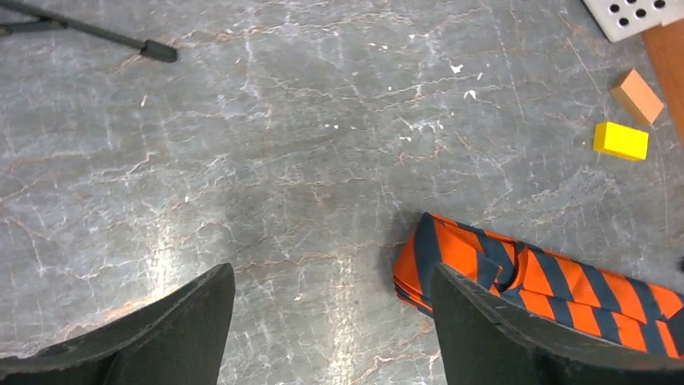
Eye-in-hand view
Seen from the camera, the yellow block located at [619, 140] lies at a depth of 36.0 cm.
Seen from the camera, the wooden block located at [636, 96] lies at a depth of 36.5 cm.
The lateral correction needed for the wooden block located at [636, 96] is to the right.
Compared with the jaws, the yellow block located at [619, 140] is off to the right.
